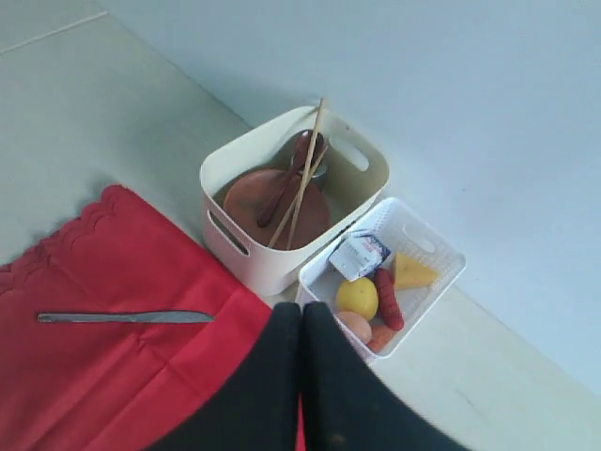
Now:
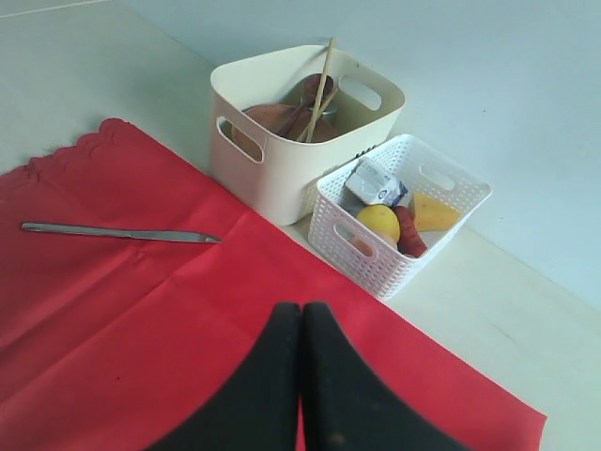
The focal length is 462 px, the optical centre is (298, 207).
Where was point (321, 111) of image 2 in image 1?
[310, 176]
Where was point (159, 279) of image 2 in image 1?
[158, 366]
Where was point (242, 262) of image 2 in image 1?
[233, 341]
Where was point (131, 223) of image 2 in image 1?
[133, 305]
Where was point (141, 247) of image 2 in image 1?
[143, 331]
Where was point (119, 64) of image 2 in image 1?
[117, 105]
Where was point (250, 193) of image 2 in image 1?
[240, 273]
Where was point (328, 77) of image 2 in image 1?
[318, 136]
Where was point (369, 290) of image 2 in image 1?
hidden
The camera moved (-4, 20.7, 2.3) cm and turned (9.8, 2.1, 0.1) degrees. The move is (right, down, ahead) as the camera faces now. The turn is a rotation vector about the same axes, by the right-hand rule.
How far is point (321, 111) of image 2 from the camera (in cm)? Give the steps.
In image 1: (310, 176)
Lens distortion: small
Corrected for the turn = (310, 176) rotated by (-9.8, -2.1, -0.1) degrees = (293, 255)
Parallax in y = 255 − 111 = 144 px
Pixels from centre = 255 − 207 = 48 px
Depth = (focal length × move down − pixels from centre × move ahead) ÷ parallax = (462 × 20.7 − 48 × 2.3) ÷ 144 = (9563.4 − 110.4) ÷ 144 = 9453 ÷ 144 = 65.6 cm
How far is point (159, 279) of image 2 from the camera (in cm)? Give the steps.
In image 1: (158, 366)
Lens distortion: small
Corrected for the turn = (158, 366) rotated by (-9.8, -2.1, -0.1) degrees = (128, 464)
Parallax in y = 464 − 279 = 185 px
Pixels from centre = 464 − 207 = 257 px
Depth = (focal length × move down − pixels from centre × move ahead) ÷ parallax = (462 × 20.7 − 257 × 2.3) ÷ 185 = (9563.4 − 591.1) ÷ 185 = 8972.3 ÷ 185 = 48.5 cm
